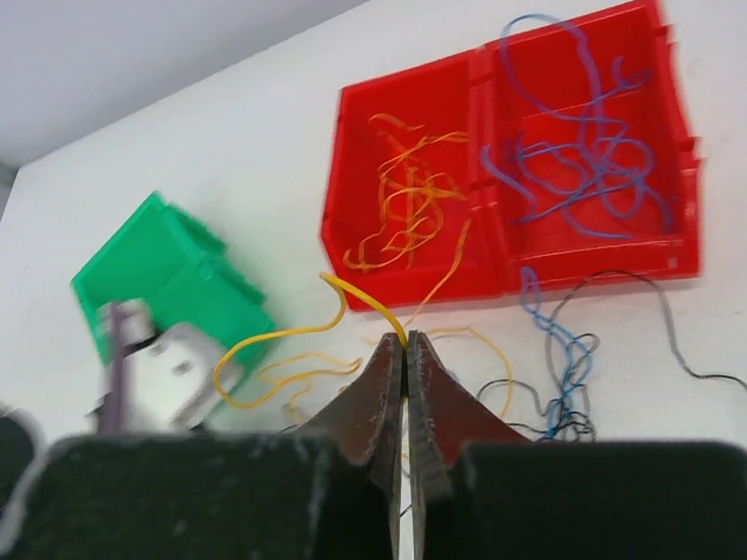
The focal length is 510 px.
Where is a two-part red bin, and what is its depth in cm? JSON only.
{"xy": [451, 95], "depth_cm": 39.7}
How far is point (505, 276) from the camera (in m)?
0.33
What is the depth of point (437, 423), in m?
0.08
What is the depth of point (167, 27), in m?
0.62
